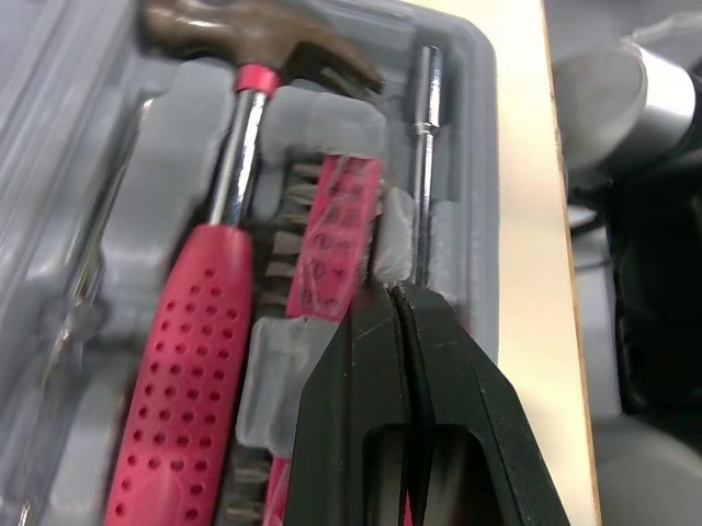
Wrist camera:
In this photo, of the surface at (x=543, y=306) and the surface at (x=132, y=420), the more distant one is the surface at (x=543, y=306).
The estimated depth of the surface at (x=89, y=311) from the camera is 0.100 m.
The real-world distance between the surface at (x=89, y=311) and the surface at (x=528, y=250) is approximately 0.128 m.
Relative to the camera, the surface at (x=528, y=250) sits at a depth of 0.142 m.
